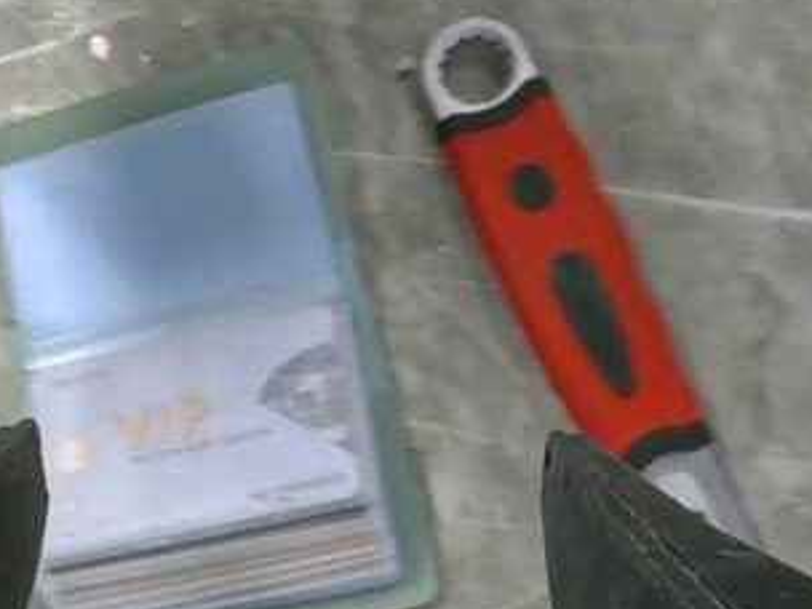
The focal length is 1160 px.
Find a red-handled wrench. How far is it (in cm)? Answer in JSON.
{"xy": [548, 228], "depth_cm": 30.7}
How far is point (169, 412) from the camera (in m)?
0.31
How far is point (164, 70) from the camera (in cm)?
35.1
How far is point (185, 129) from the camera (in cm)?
32.1
